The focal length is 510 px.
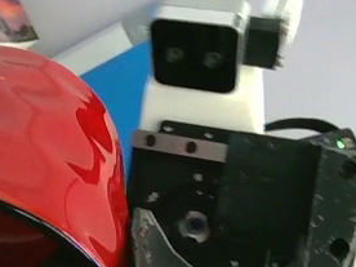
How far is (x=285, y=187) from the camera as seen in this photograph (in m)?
0.225

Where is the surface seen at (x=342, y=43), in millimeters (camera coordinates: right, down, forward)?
(229, -127, 753)

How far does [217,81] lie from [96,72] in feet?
1.971

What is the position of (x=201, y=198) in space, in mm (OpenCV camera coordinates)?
(11, 31, 243)

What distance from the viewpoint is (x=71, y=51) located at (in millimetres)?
827

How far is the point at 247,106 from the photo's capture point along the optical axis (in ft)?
0.817

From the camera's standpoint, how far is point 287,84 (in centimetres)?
78.3

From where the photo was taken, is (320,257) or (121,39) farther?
(121,39)

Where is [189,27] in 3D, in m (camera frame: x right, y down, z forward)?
(0.004, -0.046, 0.223)

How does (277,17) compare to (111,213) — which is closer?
(111,213)

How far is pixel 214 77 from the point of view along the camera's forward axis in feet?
0.788

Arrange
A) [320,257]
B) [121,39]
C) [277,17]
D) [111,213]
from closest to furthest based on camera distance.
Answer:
[111,213], [320,257], [277,17], [121,39]

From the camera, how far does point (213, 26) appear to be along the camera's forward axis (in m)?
0.220

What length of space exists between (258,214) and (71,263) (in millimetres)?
143

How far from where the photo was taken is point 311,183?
219 mm

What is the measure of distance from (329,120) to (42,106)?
702 mm

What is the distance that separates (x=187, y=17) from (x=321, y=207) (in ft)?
0.316

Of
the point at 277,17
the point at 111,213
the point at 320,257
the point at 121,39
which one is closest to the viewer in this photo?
the point at 111,213

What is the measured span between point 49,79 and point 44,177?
46mm

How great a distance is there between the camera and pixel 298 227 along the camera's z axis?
0.224m

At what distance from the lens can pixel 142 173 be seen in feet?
0.817

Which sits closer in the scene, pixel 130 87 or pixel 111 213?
pixel 111 213

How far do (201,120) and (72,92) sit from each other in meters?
0.117
